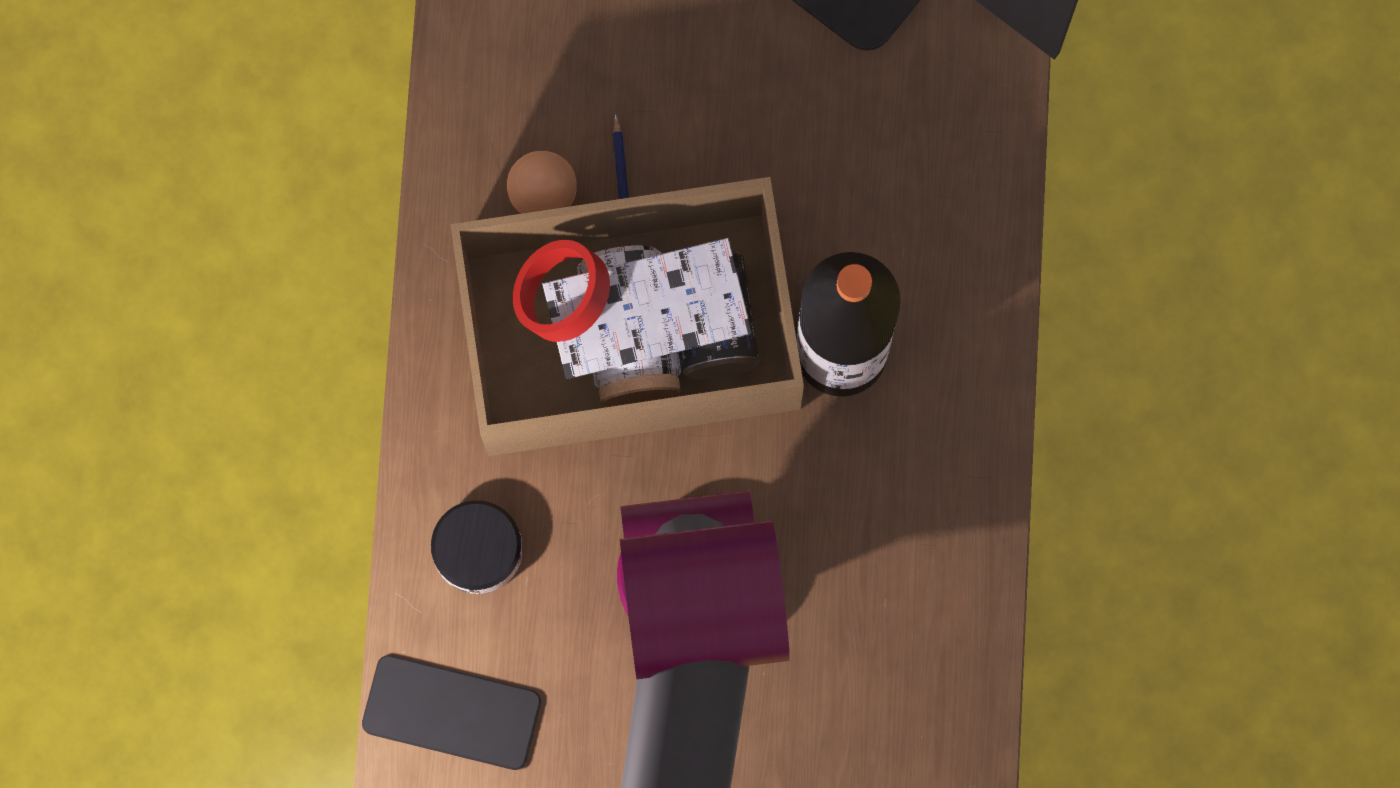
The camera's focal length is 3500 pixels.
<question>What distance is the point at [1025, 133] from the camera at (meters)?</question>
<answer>3.38 m</answer>
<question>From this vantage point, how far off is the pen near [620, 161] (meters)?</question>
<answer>3.37 m</answer>
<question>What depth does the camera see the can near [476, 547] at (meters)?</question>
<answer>3.27 m</answer>
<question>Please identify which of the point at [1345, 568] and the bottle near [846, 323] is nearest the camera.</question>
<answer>the bottle near [846, 323]</answer>
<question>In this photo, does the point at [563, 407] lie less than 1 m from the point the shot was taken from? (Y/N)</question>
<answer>N</answer>
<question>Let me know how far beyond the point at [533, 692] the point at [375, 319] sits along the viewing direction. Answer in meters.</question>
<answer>0.98 m</answer>
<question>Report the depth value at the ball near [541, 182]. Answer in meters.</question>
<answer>3.31 m</answer>
